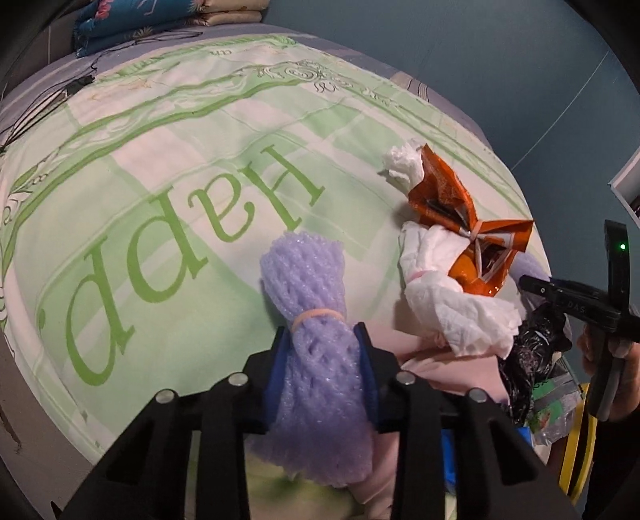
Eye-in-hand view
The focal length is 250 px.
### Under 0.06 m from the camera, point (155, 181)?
no

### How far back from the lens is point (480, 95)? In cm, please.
98.1 cm

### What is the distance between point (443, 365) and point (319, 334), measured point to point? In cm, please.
6.3 cm

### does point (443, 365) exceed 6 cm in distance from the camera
yes

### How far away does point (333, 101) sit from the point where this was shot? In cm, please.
32.1 cm

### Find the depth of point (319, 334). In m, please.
0.102 m

